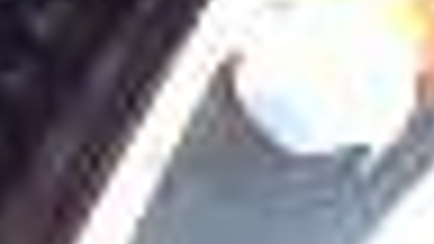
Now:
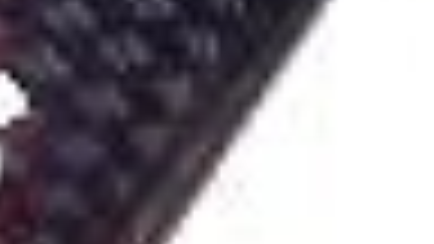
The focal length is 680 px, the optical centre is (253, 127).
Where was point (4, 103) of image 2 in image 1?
out of view
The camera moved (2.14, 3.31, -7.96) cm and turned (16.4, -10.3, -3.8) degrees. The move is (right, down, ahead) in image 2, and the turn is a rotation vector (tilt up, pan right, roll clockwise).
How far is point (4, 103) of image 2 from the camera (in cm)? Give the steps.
Same point in image 1: out of view, so can't triangulate
Estimated depth ≈ 39.8 cm
